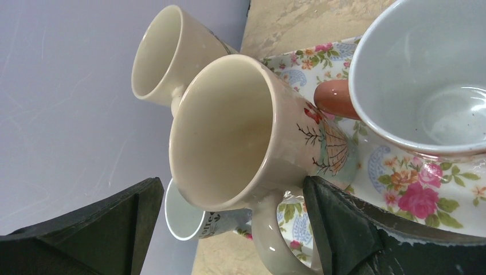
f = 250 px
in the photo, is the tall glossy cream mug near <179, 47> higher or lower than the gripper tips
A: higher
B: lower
A
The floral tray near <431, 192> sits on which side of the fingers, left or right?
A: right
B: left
A
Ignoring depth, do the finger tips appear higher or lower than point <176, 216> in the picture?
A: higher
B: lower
A
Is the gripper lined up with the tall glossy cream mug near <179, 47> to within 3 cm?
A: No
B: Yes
A
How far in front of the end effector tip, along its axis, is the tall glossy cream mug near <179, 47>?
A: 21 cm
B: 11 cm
B
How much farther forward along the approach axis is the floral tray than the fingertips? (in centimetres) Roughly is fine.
1 cm
